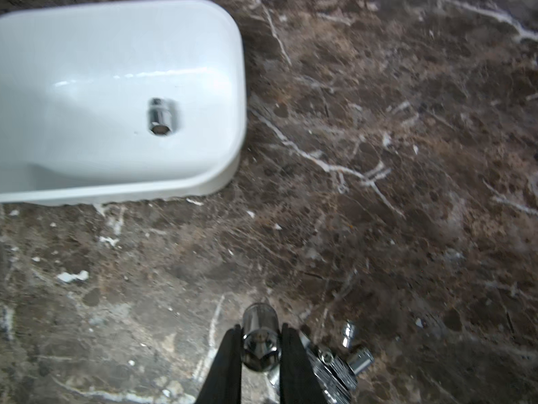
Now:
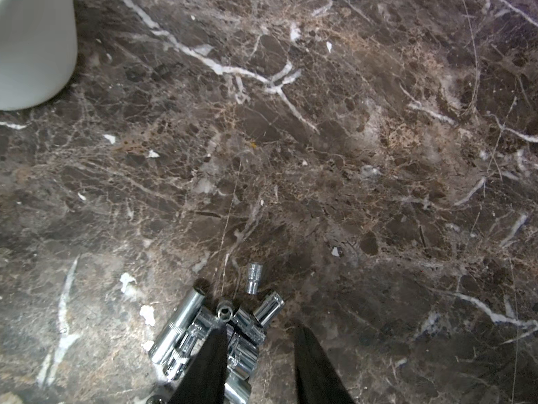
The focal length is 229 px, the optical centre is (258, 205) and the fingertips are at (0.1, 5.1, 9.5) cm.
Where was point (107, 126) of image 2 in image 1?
[249, 205]
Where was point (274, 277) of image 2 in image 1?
[364, 335]
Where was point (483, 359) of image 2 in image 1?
out of view
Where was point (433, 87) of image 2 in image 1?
[519, 182]
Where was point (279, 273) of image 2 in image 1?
[368, 332]
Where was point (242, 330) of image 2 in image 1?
[337, 374]
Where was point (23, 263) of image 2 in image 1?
[193, 293]
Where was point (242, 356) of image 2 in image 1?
[337, 396]
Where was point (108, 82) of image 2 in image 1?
[252, 176]
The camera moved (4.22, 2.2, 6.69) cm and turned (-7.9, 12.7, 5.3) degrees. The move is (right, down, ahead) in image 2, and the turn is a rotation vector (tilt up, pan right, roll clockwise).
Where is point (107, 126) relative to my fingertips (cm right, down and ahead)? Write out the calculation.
Match in image 1: (249, 205)
Lens distortion: small
Corrected for the turn = (249, 205) rotated by (7.9, -12.7, -5.3) degrees = (195, 176)
Shift in x = 195 - 107 = 88 px
Pixels from centre = 195 - 258 = -63 px
Depth = (focal length × move right - pixels from centre × move ahead) / shift = (229 × 4.22 - (-63) × 6.69) / 88 = (966.38 - (-421.47)) / 88 = 1387.85 / 88 = 15.8 cm
Right of the camera ≈ -10.4 cm
Down from the camera ≈ -5.1 cm
Offset = (right, down, depth) - fingertips = (-10.4, -5.1, 15.8) - (0.1, 5.1, 9.5) = (-10.5, -10.2, 6.3) cm
Between the fingers? no
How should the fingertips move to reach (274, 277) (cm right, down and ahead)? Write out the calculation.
Match in image 1: (364, 335)
Lens distortion: small
Corrected for the turn = (364, 335) rotated by (7.9, -12.7, -5.3) degrees = (311, 282)
Shift in x = 311 - 274 = 37 px
Pixels from centre = 311 - 258 = 53 px
Depth = (focal length × move right - pixels from centre × move ahead) / shift = (229 × 4.22 - 53 × 6.69) / 37 = (966.38 - 354.57) / 37 = 611.81 / 37 = 16.5 cm
Right of the camera ≈ 1.2 cm
Down from the camera ≈ 4.8 cm
Offset = (right, down, depth) - fingertips = (1.2, 4.8, 16.5) - (0.1, 5.1, 9.5) = (1.1, -0.3, 7.0) cm
Between the fingers? no
